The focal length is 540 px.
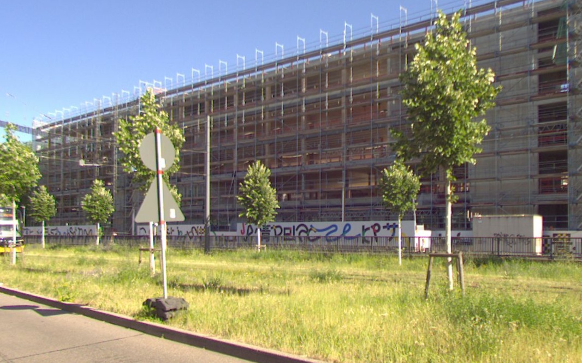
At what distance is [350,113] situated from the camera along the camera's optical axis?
5477cm

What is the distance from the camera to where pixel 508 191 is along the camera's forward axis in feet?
147

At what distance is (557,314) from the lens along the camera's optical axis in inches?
260

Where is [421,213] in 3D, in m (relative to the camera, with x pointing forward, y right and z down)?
(49.56, 11.97, 2.90)

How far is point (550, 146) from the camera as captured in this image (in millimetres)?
41276

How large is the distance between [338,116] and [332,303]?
56238mm

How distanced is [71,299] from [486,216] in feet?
114

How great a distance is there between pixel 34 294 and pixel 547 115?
150 ft

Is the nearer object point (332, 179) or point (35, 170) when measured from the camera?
point (35, 170)

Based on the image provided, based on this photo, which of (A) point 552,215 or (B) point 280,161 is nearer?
(A) point 552,215

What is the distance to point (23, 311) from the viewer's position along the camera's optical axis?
989 cm

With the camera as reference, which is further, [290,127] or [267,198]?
[290,127]

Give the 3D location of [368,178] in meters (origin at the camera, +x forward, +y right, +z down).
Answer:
(59.44, 8.47, -0.26)

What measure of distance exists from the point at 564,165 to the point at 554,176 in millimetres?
6654

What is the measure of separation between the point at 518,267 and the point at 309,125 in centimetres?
4922

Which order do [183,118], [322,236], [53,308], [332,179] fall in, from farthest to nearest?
1. [183,118]
2. [332,179]
3. [322,236]
4. [53,308]

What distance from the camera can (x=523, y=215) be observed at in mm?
43729

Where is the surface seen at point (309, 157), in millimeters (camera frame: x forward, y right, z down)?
(69347, 2376, -2879)

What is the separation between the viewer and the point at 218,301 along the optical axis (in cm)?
1052

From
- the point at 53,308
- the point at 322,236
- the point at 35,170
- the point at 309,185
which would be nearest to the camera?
the point at 53,308

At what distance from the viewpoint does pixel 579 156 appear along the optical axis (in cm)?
4142

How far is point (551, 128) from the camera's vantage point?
4680 cm

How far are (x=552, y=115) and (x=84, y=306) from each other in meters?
46.1
